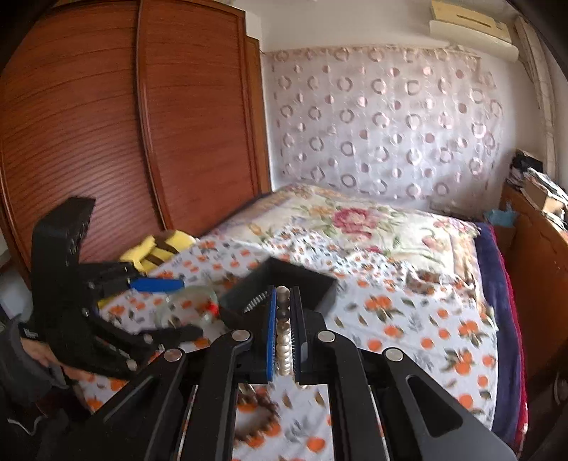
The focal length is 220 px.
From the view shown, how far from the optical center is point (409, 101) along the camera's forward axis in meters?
1.364

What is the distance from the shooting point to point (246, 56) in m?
1.017

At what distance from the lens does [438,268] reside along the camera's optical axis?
2.397 feet

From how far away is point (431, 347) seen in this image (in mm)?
230

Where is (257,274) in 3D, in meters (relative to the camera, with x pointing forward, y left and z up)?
(0.348, 0.041, -0.057)

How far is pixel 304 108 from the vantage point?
188.8 cm

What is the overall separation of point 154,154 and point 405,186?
1.975m

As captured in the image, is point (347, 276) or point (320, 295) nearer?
point (320, 295)

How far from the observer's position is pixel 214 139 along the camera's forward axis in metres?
1.067

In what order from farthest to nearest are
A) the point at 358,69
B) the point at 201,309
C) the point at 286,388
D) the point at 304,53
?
the point at 304,53 → the point at 358,69 → the point at 201,309 → the point at 286,388

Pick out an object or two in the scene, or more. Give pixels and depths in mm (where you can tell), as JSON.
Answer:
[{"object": "box", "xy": [284, 281]}, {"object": "pearl necklace", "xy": [283, 340]}, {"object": "wardrobe", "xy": [124, 142], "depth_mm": 671}]

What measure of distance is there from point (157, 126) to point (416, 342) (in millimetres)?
1104

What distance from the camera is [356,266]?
80.8cm

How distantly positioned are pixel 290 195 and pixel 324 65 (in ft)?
4.589

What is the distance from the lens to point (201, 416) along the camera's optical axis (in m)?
0.042

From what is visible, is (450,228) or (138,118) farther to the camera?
(450,228)

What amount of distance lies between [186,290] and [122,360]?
0.978 feet

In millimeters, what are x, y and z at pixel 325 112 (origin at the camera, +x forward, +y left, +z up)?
(1818, -407, 1220)
